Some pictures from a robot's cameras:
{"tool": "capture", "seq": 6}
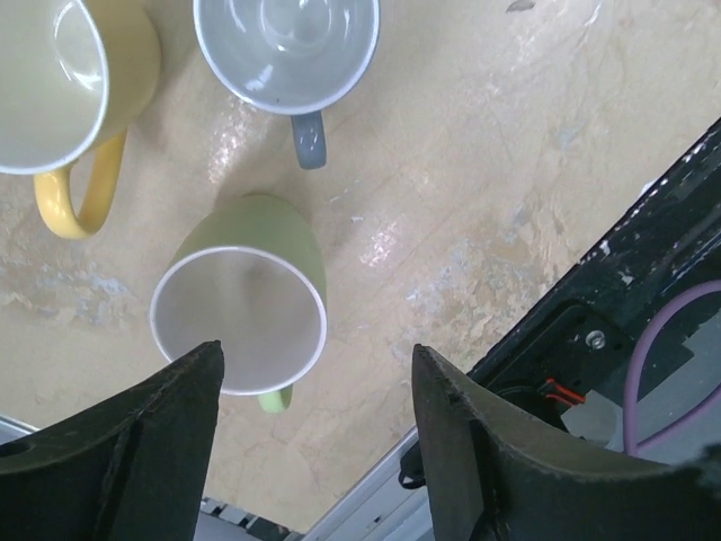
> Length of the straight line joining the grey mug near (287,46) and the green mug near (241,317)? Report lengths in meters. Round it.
0.15 m.
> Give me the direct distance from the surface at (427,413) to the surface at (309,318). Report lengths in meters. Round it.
0.13 m.
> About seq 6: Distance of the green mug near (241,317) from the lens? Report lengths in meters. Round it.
0.27 m.
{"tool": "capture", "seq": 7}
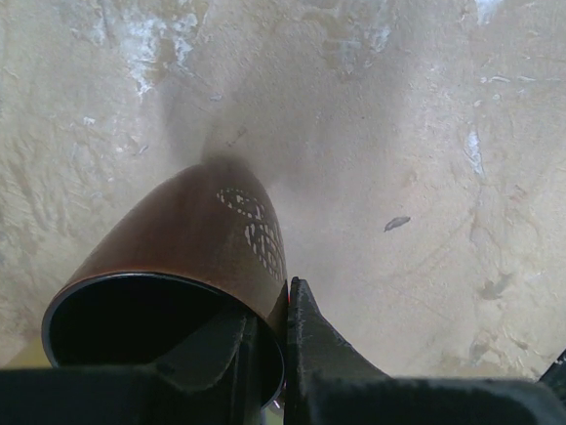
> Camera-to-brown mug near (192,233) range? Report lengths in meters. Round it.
0.12 m.
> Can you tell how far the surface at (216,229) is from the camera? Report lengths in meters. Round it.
0.12 m.
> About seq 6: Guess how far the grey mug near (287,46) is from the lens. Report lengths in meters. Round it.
0.26 m.
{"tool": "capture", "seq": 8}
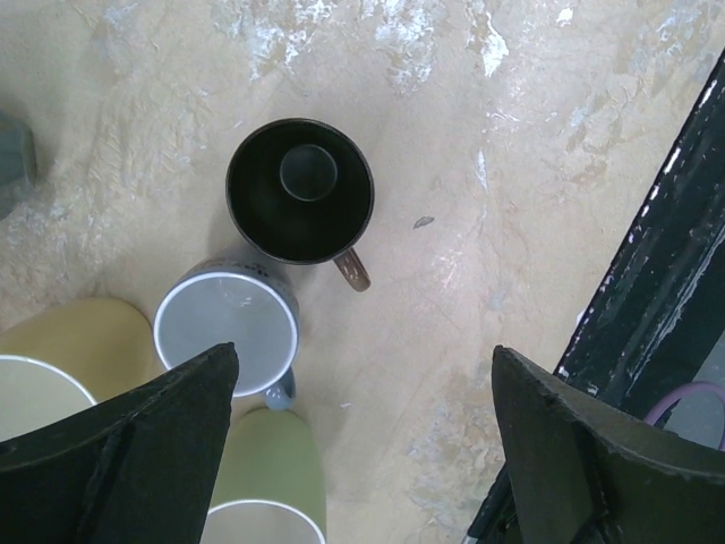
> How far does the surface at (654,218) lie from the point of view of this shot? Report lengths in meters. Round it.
0.33 m.
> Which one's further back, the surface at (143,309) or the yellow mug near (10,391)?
The surface at (143,309).
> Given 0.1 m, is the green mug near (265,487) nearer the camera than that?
Nope.
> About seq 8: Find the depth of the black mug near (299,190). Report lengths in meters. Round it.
0.30 m.
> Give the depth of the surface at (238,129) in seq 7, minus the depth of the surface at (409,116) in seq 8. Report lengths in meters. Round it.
-0.11 m.
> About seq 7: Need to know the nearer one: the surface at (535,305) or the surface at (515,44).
The surface at (515,44).
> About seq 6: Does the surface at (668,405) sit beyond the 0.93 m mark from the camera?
Nope.
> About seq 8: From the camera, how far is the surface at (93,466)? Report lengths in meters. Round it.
0.08 m.
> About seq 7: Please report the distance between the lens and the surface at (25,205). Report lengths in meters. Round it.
0.22 m.
